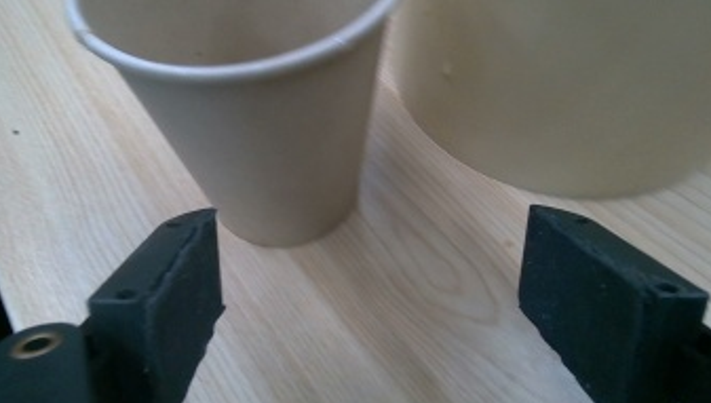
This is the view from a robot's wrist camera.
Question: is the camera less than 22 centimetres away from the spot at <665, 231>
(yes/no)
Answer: yes

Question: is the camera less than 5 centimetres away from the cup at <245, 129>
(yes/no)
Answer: no

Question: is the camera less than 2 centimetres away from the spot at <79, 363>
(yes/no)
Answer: no

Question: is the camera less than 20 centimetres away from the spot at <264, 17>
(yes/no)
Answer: yes

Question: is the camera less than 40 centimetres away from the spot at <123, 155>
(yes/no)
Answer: yes

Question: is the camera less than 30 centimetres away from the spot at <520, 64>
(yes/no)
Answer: yes

